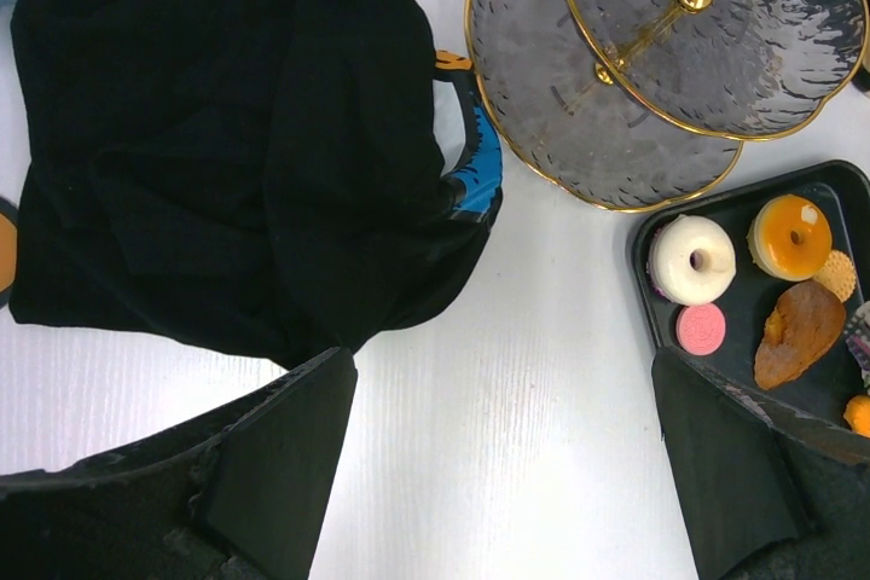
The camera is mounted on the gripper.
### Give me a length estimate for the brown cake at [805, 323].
0.092 m

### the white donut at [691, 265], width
0.068 m

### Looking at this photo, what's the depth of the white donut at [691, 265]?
0.411 m

